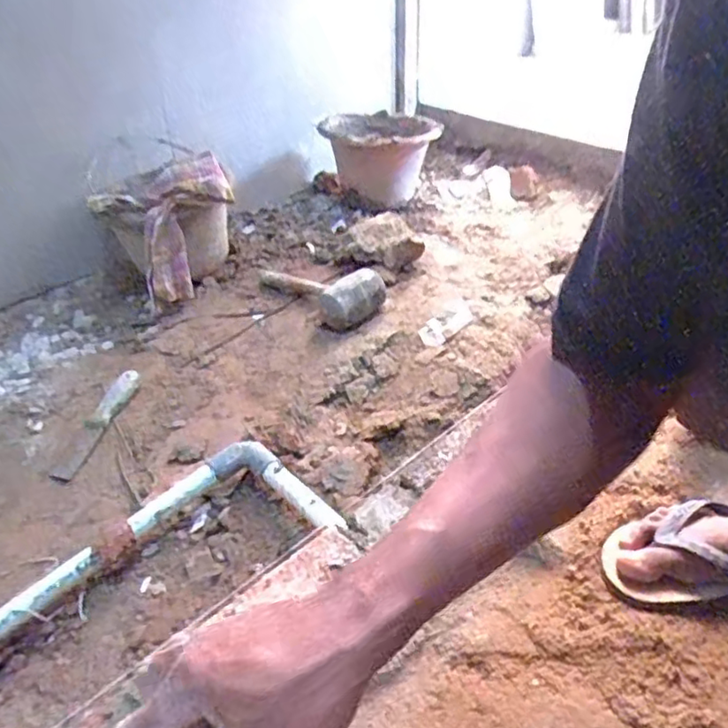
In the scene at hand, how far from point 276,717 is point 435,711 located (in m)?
0.302

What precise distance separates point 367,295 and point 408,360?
5.23 inches

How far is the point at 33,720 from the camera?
603 mm

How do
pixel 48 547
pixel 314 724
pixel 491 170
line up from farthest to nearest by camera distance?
pixel 491 170, pixel 48 547, pixel 314 724

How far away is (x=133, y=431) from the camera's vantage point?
34.52 inches

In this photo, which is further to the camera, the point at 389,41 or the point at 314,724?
the point at 389,41

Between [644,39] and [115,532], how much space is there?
2.267 meters

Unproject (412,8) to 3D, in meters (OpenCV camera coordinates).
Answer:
(0.116, -0.855, 1.540)

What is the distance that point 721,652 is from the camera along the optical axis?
558 mm

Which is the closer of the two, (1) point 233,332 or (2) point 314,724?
(2) point 314,724

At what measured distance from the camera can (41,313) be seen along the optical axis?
1.118 meters

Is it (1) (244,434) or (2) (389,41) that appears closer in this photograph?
(1) (244,434)

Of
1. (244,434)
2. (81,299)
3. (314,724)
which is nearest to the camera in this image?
(314,724)

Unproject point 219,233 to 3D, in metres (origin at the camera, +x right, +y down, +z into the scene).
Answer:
(-0.254, -0.229, 1.126)

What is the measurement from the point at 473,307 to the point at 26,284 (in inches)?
32.73

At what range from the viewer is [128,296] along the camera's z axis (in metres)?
1.144

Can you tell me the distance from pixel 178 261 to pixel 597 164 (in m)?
0.913

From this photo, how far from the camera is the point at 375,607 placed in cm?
30.2

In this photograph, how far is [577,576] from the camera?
0.619 metres

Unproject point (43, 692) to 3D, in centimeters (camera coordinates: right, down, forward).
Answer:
(-31.1, 31.9, 62.3)

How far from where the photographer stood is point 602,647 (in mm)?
564

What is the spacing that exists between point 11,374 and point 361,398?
21.94 inches

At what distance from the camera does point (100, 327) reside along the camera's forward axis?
3.545 feet
